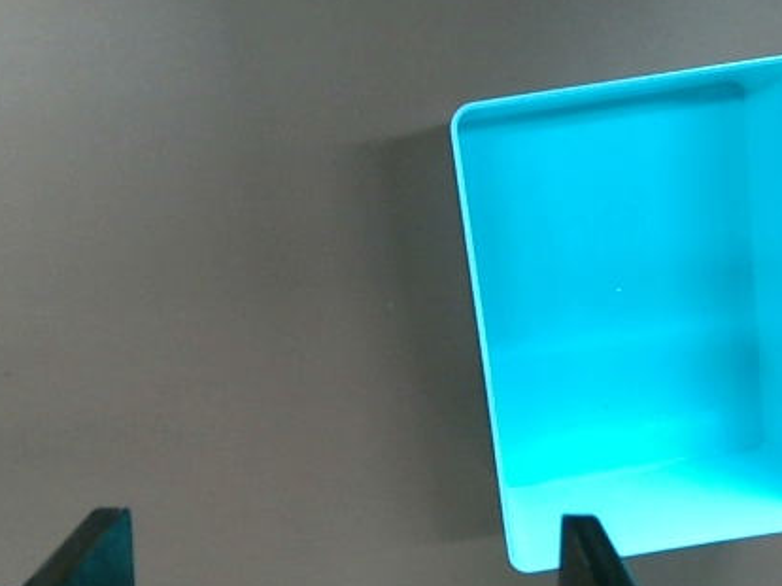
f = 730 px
to get to the box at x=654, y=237, which way does the gripper go and how far on each axis
Reply in plain English.
=> To get to the box: 20.1 cm to the right, 3.6 cm up and 37.9 cm forward.
